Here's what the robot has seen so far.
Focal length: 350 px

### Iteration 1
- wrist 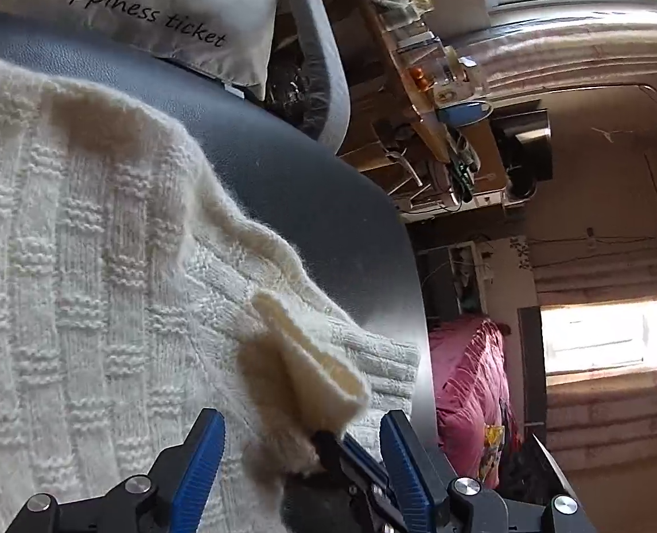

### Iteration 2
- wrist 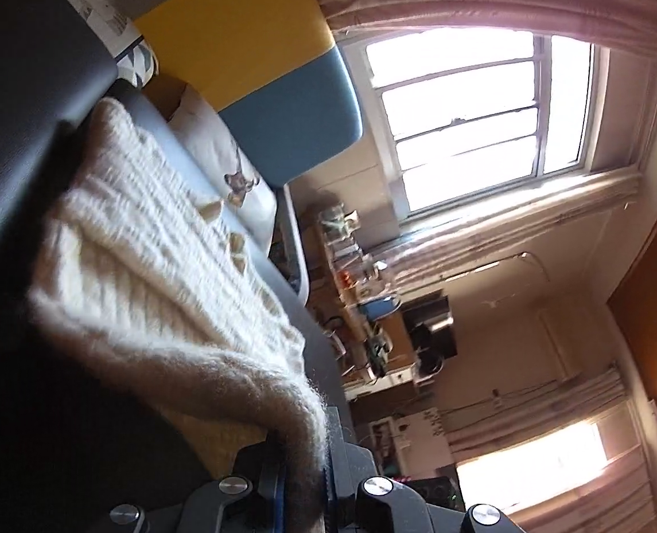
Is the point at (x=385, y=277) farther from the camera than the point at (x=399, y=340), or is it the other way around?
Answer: the point at (x=399, y=340)
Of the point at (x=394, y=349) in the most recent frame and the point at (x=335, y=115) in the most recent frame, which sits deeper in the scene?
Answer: the point at (x=394, y=349) in the most recent frame
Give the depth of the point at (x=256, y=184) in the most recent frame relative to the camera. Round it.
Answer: 0.99 m
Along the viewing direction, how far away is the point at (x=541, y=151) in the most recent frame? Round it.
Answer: 1.68 m
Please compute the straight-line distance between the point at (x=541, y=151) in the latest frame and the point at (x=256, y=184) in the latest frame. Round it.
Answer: 1.63 m
